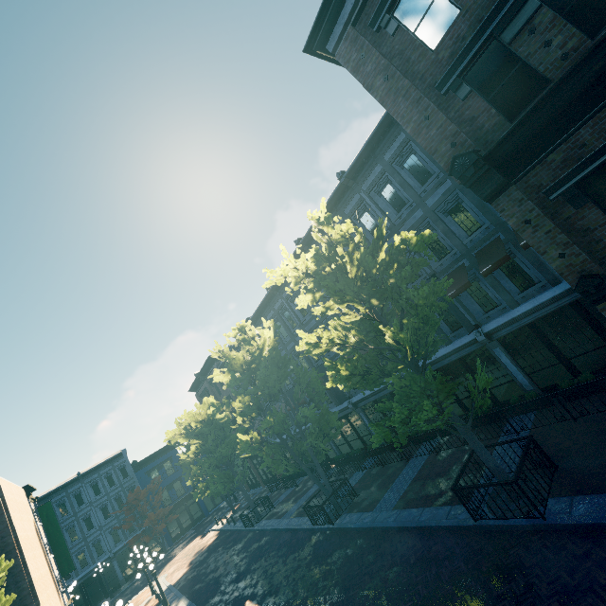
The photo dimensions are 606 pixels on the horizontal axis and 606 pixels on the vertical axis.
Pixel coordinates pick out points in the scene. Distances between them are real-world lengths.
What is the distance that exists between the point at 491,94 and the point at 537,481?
10.2 m

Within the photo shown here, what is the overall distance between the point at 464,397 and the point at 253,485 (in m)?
30.9

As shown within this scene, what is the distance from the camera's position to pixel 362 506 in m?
14.4

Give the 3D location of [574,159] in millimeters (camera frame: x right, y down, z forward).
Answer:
(6334, -3349, 7074)

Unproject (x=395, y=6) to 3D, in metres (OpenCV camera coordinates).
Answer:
(2.64, -8.50, 8.68)

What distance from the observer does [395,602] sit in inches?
324

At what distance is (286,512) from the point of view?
20.8 m

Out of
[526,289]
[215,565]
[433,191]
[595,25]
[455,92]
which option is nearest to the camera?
[595,25]

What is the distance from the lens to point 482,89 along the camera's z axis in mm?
7891

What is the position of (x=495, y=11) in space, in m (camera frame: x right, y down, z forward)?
(4.49, -6.79, 7.06)

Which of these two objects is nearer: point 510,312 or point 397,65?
point 397,65

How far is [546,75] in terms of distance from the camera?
692 centimetres

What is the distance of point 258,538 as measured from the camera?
20188 mm

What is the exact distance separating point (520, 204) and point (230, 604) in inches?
786

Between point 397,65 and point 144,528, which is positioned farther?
point 144,528

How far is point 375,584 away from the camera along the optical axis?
9320 mm

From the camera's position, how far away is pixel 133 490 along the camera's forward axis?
39562 mm

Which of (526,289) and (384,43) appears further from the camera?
(526,289)

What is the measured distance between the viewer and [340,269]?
8.58 meters

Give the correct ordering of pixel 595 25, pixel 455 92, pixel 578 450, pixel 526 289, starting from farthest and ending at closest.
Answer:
1. pixel 526 289
2. pixel 578 450
3. pixel 455 92
4. pixel 595 25

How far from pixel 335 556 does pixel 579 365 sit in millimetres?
12028

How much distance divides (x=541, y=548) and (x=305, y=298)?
824 cm

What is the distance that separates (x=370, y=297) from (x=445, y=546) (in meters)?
7.64
